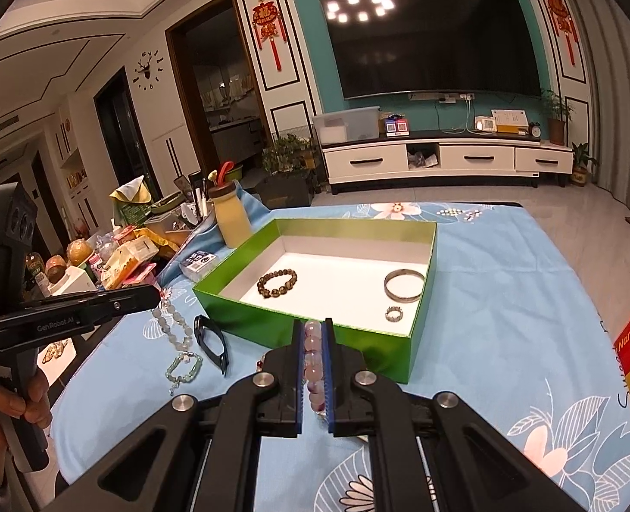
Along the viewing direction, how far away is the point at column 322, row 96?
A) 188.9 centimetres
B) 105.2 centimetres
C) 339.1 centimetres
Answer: A
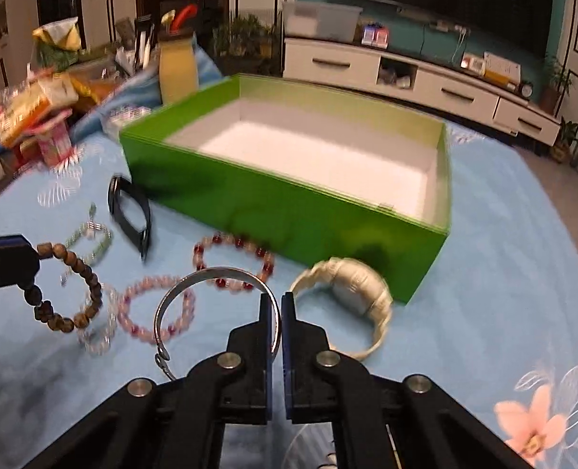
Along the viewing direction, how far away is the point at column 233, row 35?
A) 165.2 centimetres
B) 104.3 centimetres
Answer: A
